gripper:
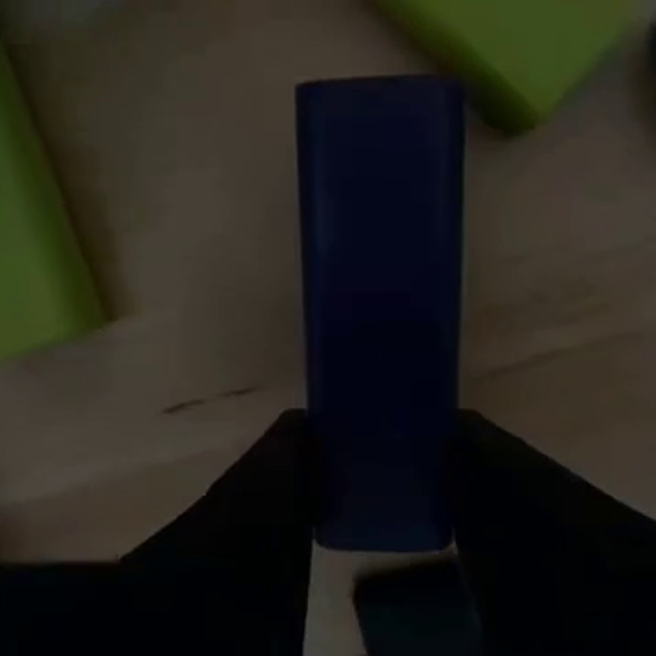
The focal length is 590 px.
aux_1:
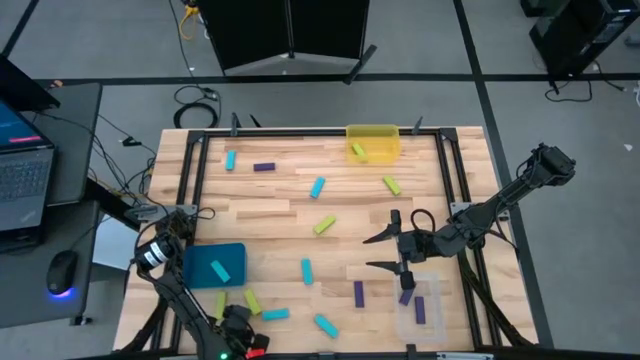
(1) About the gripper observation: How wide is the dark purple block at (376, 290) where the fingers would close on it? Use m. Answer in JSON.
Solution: {"estimate_m": 0.024}
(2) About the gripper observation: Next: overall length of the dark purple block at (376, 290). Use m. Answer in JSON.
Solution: {"estimate_m": 0.073}
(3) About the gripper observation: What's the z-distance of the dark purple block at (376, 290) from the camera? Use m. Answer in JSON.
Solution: {"estimate_m": 0.089}
